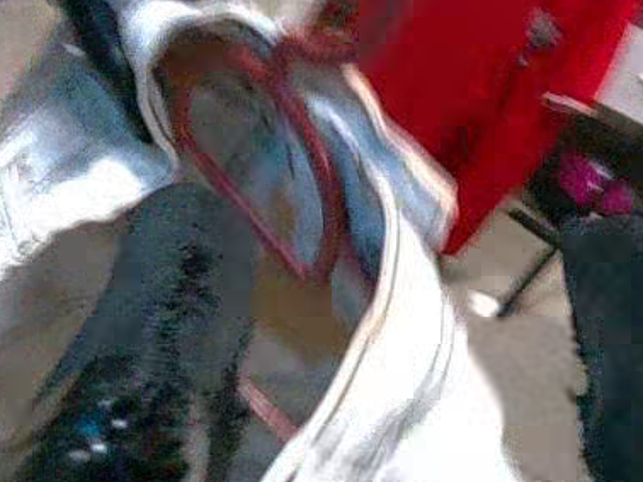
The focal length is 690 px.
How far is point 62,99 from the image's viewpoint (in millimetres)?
288

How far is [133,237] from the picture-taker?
0.085 metres

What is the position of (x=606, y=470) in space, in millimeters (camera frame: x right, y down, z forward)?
(32, 26, 78)

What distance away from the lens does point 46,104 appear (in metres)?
0.288

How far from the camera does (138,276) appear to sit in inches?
2.97

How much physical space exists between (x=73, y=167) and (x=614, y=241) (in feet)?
0.762

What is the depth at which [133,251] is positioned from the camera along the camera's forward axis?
0.265ft

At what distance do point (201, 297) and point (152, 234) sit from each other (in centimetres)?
1.3

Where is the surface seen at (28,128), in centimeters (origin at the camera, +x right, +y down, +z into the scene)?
(-12.0, -4.6, 28.4)

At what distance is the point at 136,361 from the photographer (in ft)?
0.211

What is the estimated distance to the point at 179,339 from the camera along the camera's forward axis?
0.221 feet

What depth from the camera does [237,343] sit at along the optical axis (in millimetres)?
74

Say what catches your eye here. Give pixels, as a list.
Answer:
- red hanger (325, 46)
